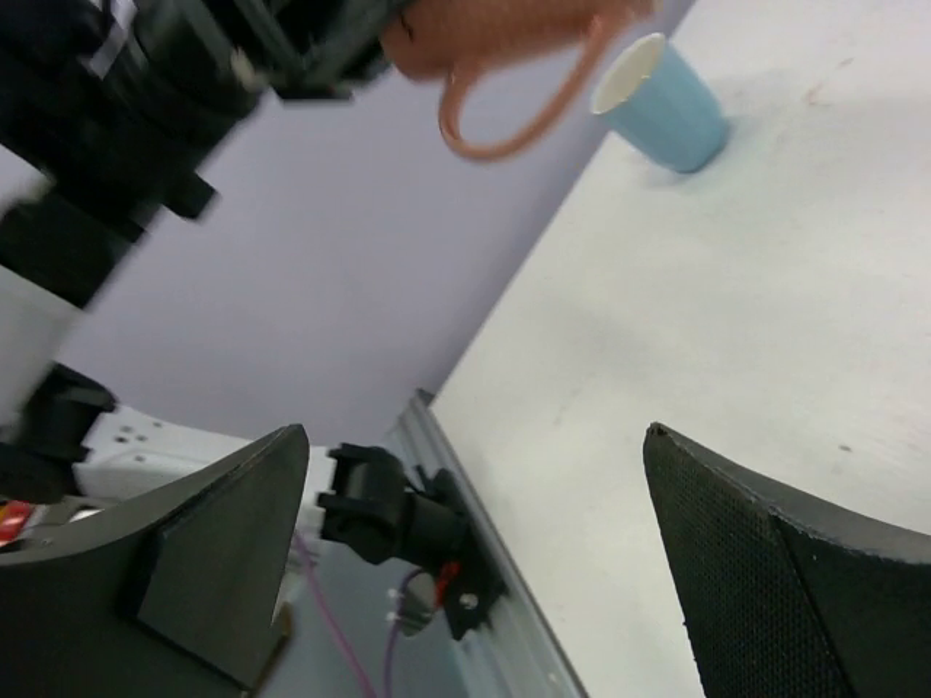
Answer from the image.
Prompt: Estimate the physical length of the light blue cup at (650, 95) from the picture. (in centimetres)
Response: 12.8

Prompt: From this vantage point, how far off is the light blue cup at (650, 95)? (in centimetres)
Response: 48.2

